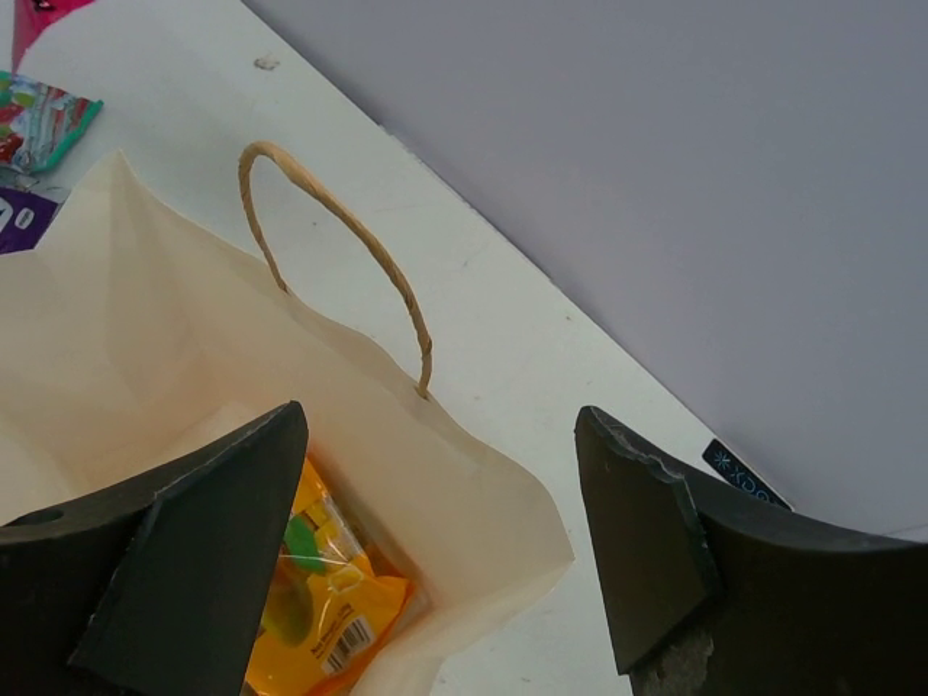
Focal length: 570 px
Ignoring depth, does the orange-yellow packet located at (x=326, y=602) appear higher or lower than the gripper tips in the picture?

lower

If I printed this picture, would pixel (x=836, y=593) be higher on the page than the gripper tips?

no

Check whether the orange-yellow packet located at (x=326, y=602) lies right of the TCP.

no

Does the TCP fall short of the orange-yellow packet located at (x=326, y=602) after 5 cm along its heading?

no

